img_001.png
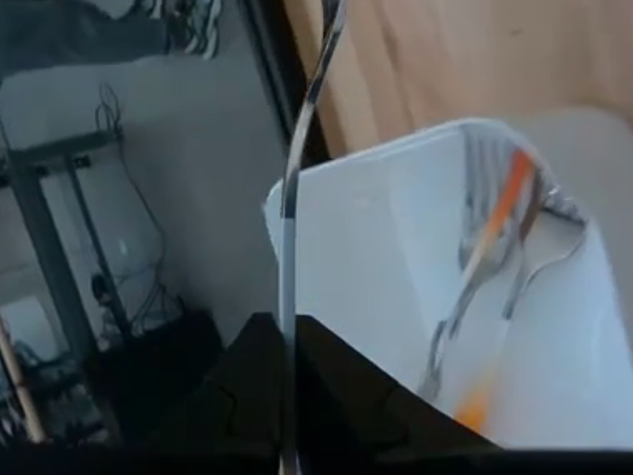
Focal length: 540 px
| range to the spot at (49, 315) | 259.3 cm |
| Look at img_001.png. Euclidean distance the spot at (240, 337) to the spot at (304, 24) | 27.5 cm |
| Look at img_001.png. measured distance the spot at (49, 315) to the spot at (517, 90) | 279.7 cm |
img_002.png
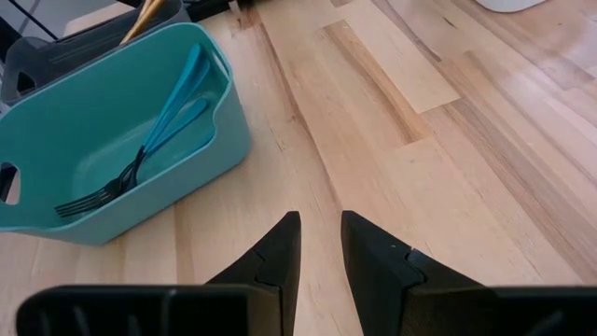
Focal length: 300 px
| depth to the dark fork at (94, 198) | 28.2 cm |
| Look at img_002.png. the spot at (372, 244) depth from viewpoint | 7.9 cm |
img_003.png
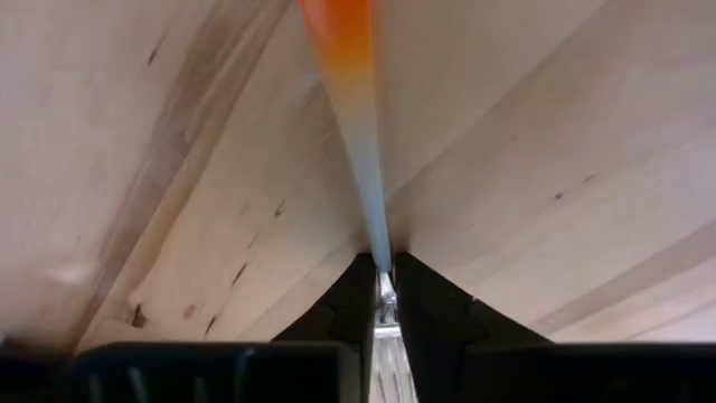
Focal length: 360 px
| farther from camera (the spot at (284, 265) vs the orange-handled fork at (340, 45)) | the spot at (284, 265) |
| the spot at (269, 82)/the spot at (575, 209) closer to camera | the spot at (269, 82) |
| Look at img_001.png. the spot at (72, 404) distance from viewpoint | 242.7 cm |
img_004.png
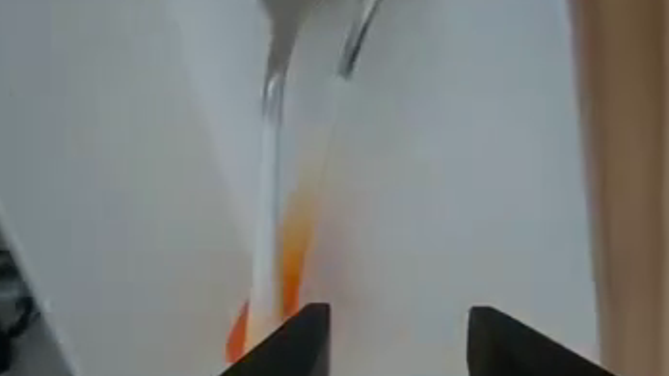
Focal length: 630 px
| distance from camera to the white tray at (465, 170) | 18.5 cm |
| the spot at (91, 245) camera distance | 17.8 cm |
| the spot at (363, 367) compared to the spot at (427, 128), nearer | the spot at (427, 128) |
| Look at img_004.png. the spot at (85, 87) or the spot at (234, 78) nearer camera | the spot at (85, 87) |
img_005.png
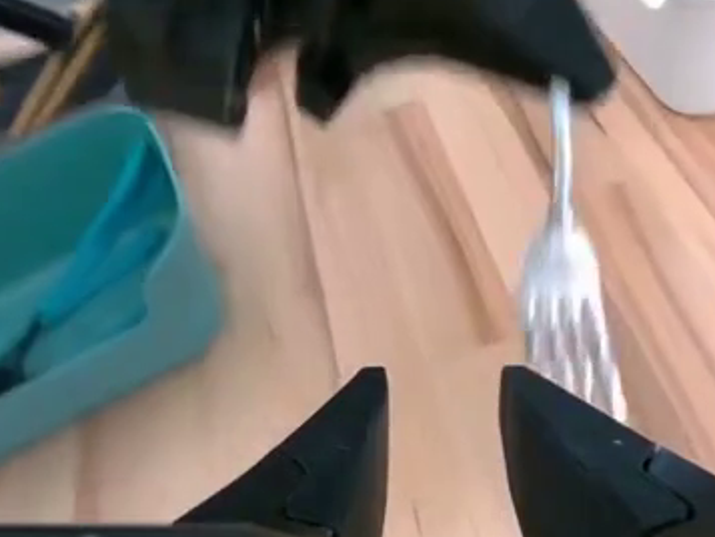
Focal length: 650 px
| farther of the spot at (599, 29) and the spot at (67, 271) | the spot at (599, 29) |
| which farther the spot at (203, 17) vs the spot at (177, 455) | the spot at (177, 455) |
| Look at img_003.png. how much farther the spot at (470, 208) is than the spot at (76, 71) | 2.6 cm |
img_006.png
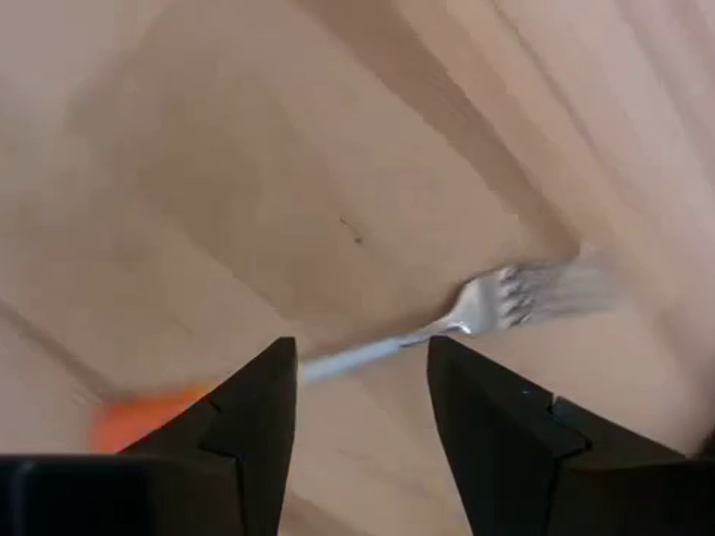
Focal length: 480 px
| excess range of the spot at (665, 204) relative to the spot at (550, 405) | 12.0 cm |
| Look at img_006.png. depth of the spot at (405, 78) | 15.2 cm |
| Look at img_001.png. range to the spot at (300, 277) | 27.0 cm |
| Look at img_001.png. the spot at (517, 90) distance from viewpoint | 24.8 cm |
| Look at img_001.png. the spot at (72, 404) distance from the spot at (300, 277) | 256.9 cm |
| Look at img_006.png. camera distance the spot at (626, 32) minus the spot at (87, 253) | 4.9 cm |
